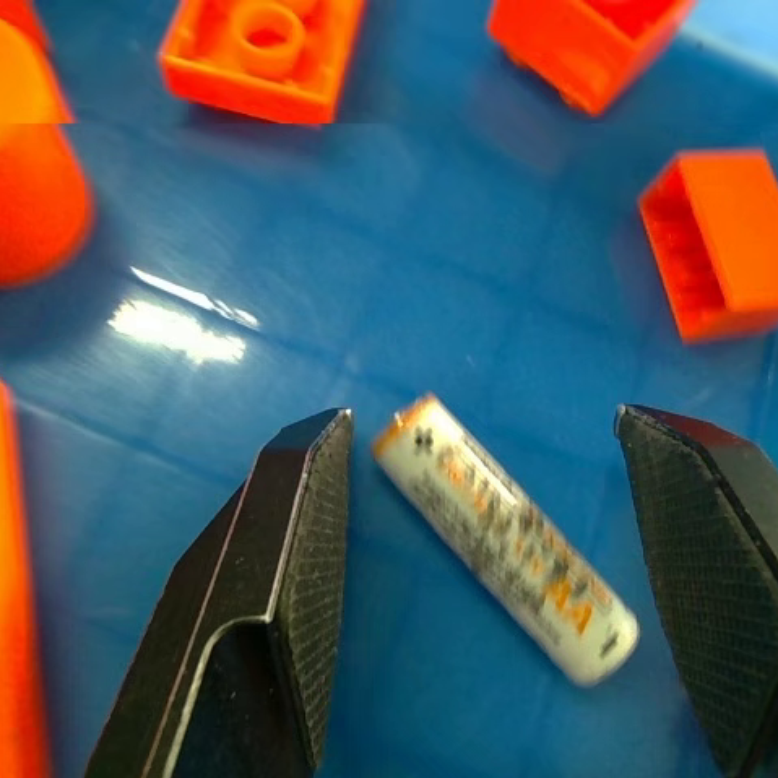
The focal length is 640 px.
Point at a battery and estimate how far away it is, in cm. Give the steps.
Pixel: (488, 520)
Endpoints: (395, 417), (619, 665)
Span in pixels = sqrt((619 - 395)**2 + (665 - 417)**2) = 334 px
Actual span ~ 5.1 cm
Distance = focal length * actual span / span in pixels = 640 * 5.1 / 334 = 9.8 cm
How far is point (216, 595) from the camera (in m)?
0.063
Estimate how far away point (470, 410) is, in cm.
11.6
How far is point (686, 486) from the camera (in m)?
0.078
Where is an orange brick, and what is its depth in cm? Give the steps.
Pixel: (738, 272)
Endpoints: (698, 151), (756, 332)
Span in pixels = sqrt((756 - 698)**2 + (332 - 151)**2) = 190 px
Actual span ~ 3.7 cm
Distance = focal length * actual span / span in pixels = 640 * 3.7 / 190 = 12.5 cm
